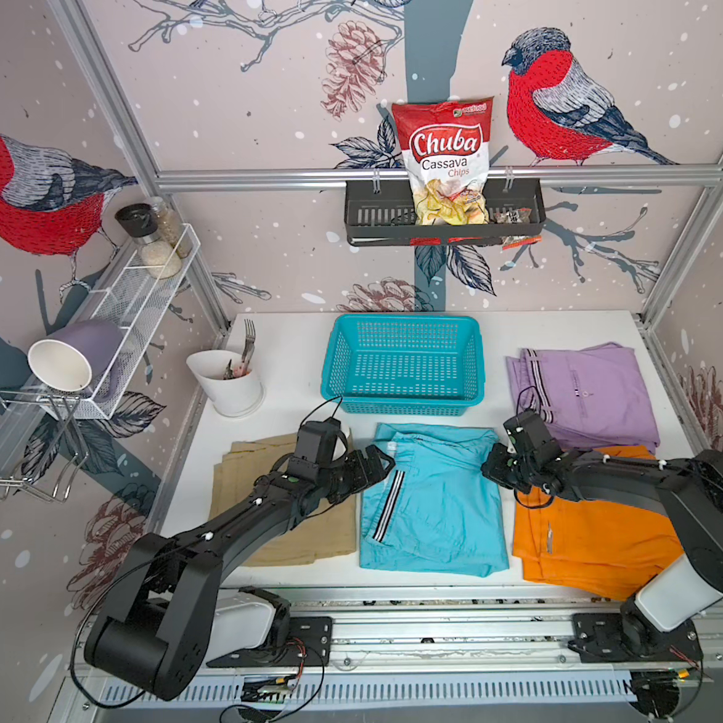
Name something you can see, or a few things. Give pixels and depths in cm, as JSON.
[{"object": "white utensil holder cup", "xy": [209, 368], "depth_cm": 101.7}, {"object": "glass spice jar on shelf", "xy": [174, 234], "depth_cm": 87.9}, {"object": "metal utensils in cup", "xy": [242, 368], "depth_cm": 102.0}]
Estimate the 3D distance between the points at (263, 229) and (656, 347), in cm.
107.8
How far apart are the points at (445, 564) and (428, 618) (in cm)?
9.2
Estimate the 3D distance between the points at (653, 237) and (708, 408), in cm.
43.2
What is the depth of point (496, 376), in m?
1.107
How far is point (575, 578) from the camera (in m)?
0.796
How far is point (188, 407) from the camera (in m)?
1.115
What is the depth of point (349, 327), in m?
1.121
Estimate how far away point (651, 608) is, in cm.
62.6
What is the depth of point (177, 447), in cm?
105.1
